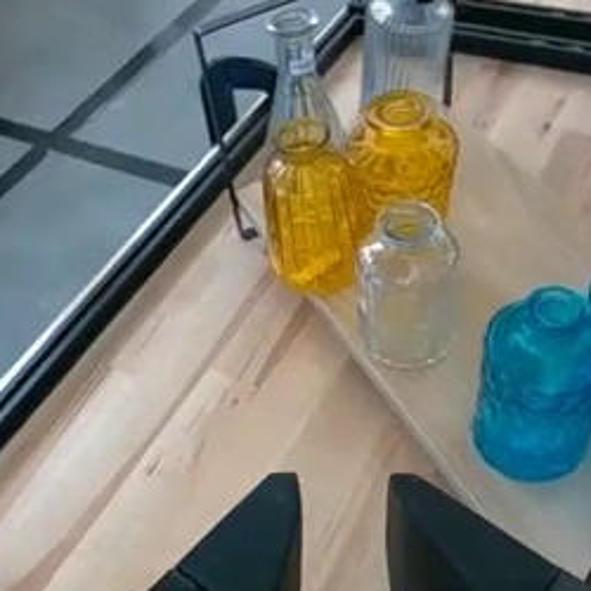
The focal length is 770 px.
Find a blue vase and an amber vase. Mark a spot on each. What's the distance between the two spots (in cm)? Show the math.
Blue vase: at (547, 355), depth ≈ 35.4 cm
Amber vase: at (315, 225), depth ≈ 49.0 cm
Difference in the image plane ≈ 13.3 cm
Depth difference = 49.0 - 35.4 = 13.6 cm
Straight-line distance = sqrt(difference in the image plane^2 + depth difference^2) = sqrt(13.3^2 + 13.6^2) = 19.0 cm
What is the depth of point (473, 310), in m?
0.50
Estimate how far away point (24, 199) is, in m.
2.09
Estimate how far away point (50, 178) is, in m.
2.13
